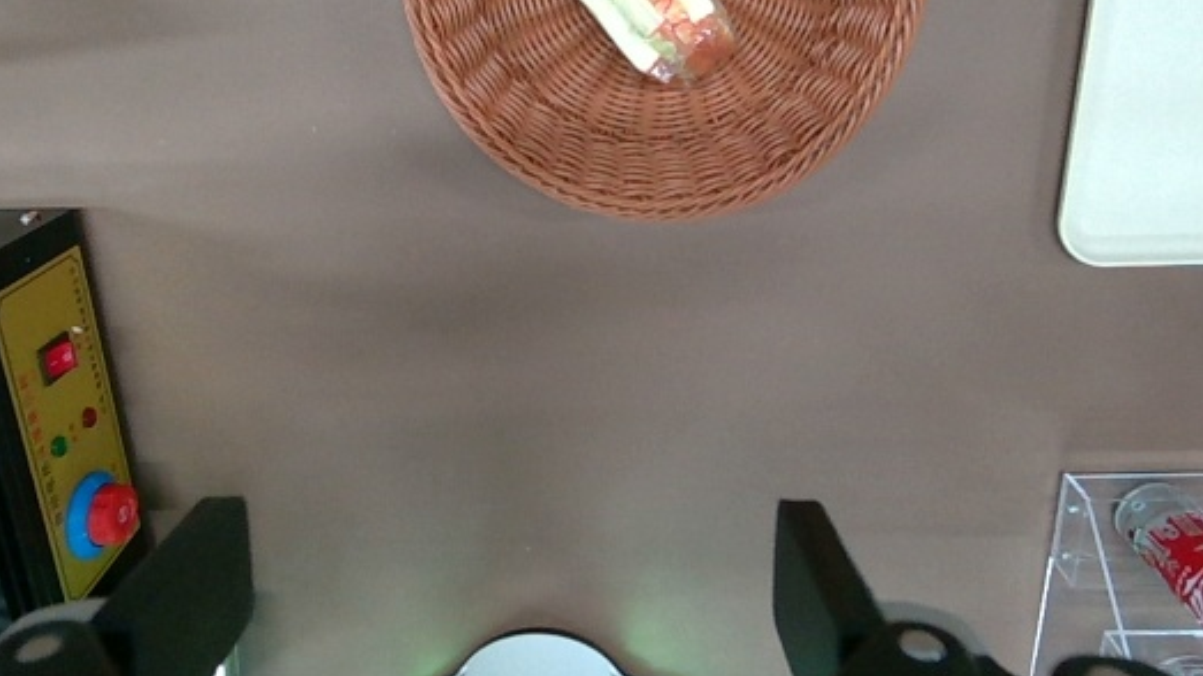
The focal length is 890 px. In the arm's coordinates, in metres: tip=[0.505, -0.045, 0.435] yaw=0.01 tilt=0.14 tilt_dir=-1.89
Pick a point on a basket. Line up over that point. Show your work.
Basket: at (808, 100)
Spot straight below the gripper: (592, 115)
Error right in the image ≈ 0.132 m
Error up in the image ≈ 0.012 m
Image right, in the arm's axes = (cos(yaw), sin(yaw)) = (cos(0.01), sin(0.01)) = (1.000, 0.010)
Image up, in the arm's axes = (-sin(yaw), cos(yaw)) = (-0.010, 1.000)
Move = error right × image right + error up × image up = 0.132 × (1.000, 0.010) + 0.012 × (-0.010, 1.000) = (0.132, 0.013) m
New position = tip + move = (0.505, -0.045) + (0.132, 0.013) = (0.637, -0.032) m
Length of the move = √(0.132² + 0.013²) = 0.133 m
Already lined up (within 0.02 m)? 0.133 ≥ 0.02, so no
